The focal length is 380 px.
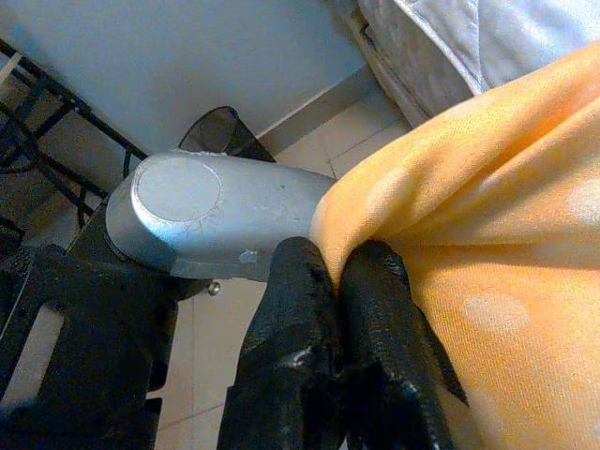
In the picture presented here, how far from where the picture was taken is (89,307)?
0.513ft

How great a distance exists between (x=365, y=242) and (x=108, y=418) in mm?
127

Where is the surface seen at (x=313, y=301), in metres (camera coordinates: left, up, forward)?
(-0.002, -0.014, 0.065)

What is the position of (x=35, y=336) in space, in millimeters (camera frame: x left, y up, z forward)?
(92, -40, 133)

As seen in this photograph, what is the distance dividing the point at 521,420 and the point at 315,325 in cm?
4.9

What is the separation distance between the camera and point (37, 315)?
136mm

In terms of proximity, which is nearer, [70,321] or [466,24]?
[70,321]

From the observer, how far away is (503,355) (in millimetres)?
80

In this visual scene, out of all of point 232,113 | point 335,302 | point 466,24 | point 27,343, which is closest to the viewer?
point 335,302

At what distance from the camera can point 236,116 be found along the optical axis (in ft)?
3.578

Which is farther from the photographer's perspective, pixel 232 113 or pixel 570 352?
pixel 232 113

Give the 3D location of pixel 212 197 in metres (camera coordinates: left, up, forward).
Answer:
(0.048, 0.013, 0.210)

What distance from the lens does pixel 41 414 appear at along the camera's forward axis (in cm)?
12.7

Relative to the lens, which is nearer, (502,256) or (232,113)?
(502,256)

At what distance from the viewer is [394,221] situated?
8.1cm

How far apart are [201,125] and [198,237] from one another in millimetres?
1029

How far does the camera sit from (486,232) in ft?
0.274

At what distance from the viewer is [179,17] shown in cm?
93.1

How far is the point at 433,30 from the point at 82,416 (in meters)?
0.414

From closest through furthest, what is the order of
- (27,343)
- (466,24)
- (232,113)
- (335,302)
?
(335,302) < (27,343) < (466,24) < (232,113)

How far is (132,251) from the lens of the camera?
7.59 inches

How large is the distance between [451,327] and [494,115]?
46 millimetres
